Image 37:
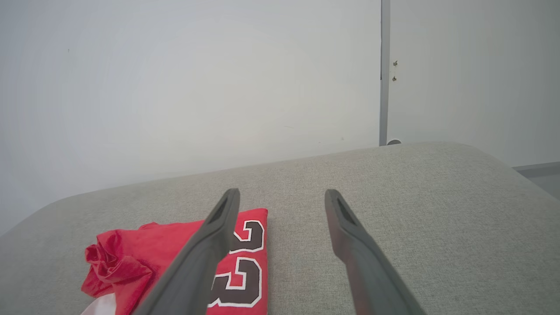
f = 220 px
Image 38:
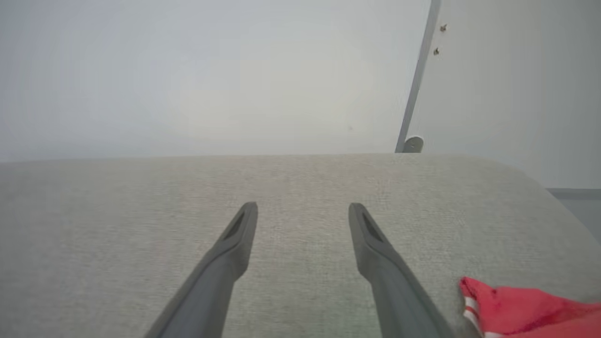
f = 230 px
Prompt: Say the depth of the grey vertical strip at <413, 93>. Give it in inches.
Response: Approximately 17.7 inches.

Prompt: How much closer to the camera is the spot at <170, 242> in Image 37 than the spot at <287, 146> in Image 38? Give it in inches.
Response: 10.7 inches.

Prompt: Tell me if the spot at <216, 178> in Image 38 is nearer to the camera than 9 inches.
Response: No.

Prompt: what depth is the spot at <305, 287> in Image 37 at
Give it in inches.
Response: Approximately 8.4 inches.

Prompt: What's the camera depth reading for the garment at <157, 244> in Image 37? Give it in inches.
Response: Approximately 9.7 inches.

